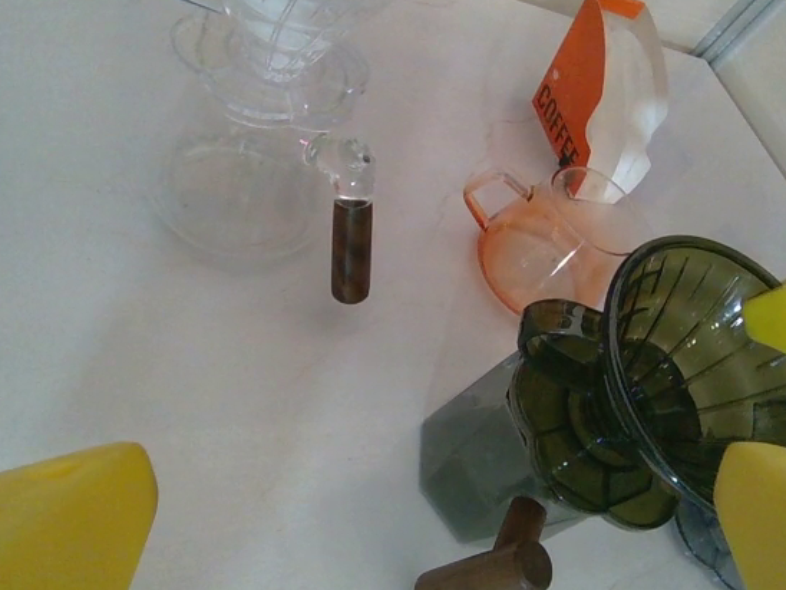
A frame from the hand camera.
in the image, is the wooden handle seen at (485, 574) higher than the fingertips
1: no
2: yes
1
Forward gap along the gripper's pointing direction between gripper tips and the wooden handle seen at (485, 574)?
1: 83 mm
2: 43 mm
1
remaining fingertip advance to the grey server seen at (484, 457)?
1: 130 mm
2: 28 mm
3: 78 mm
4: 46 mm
1
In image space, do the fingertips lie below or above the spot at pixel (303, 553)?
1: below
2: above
2
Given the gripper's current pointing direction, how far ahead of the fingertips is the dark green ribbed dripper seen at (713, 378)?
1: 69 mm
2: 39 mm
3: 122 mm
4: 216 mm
3
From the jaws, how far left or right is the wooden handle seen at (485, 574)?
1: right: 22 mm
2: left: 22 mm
1
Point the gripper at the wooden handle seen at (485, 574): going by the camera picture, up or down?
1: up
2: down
2
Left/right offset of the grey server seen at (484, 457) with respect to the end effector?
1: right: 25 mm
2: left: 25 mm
1
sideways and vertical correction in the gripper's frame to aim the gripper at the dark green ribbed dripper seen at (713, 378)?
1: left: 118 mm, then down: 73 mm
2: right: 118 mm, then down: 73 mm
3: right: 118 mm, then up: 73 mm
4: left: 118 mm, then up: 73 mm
2
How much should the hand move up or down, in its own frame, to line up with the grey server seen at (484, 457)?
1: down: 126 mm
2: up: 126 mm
1
